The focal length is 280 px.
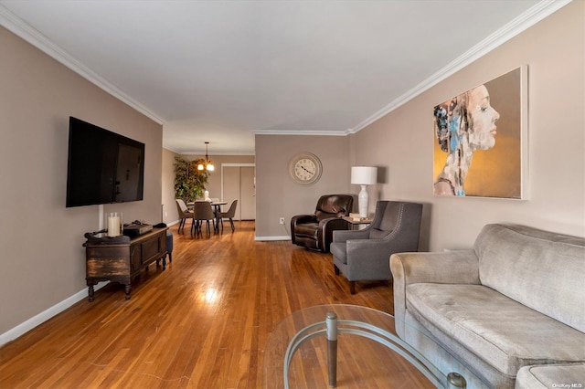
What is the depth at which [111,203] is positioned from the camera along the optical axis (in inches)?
117

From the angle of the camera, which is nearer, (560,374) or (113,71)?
(560,374)

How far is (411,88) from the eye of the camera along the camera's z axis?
3283 mm

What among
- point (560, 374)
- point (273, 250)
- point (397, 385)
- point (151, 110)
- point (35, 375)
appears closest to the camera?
point (560, 374)

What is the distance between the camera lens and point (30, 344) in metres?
1.96

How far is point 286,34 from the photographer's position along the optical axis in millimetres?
2102

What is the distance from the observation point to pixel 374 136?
464 centimetres

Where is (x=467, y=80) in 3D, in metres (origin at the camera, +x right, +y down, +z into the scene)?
(1.60, -1.04, 2.54)

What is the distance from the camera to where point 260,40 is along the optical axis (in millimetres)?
2186

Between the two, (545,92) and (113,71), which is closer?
(545,92)

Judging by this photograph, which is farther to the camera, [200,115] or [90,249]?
[200,115]

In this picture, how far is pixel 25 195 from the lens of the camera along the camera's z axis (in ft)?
6.92

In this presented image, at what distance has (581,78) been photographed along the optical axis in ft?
5.38

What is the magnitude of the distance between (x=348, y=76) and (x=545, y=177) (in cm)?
191

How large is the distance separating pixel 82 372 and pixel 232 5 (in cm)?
245

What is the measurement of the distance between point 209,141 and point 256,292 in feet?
15.4

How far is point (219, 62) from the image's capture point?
101 inches

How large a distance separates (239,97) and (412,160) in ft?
7.66

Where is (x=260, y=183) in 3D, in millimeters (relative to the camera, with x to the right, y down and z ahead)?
(-644, -215, 5660)

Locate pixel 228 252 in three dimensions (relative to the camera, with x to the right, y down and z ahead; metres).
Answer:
(-1.10, 1.00, 4.80)

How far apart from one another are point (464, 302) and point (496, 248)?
0.52 meters

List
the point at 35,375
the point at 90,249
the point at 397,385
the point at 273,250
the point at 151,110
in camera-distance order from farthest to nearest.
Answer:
1. the point at 273,250
2. the point at 151,110
3. the point at 90,249
4. the point at 35,375
5. the point at 397,385

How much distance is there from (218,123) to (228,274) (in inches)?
107
